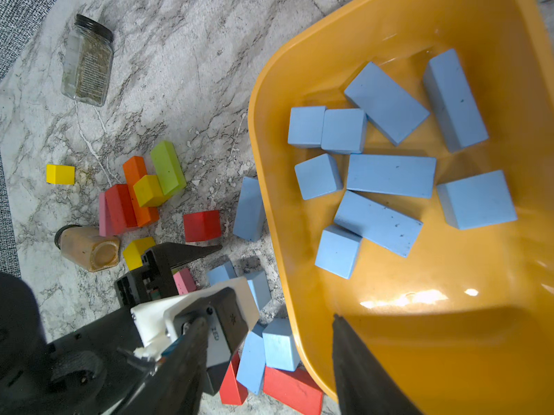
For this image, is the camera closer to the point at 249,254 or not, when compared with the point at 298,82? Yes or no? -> no
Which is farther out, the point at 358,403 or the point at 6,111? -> point at 6,111
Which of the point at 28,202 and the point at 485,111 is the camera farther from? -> point at 28,202
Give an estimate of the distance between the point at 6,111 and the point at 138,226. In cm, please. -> 56.1
